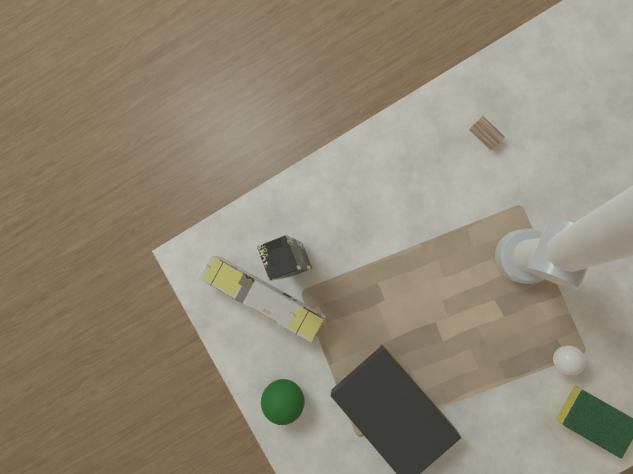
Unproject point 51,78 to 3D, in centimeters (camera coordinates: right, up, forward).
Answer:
(-84.5, 50.5, 150.9)

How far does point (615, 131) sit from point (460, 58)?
757 millimetres

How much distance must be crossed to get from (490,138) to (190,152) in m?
0.98

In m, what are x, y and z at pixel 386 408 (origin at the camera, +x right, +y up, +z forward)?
(0.104, -0.255, 0.701)

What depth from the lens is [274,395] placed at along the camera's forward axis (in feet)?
2.29

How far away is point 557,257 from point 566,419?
310 millimetres

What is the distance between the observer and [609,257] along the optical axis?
15.78 inches

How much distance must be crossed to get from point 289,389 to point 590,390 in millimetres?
455

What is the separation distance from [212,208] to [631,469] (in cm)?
138.3

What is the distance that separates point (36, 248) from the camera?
4.852 feet

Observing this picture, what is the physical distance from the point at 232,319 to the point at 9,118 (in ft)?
4.04

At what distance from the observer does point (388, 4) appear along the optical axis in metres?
1.43

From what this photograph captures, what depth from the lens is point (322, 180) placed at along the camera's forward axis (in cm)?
77.3

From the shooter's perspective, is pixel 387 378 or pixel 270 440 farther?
pixel 270 440

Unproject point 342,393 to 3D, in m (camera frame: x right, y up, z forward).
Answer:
(0.038, -0.235, 0.708)

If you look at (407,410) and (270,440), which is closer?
(407,410)

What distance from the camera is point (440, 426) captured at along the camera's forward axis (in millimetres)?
693

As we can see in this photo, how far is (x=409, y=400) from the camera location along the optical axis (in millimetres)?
699

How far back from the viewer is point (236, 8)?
1470mm

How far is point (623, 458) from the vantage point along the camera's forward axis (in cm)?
70.7
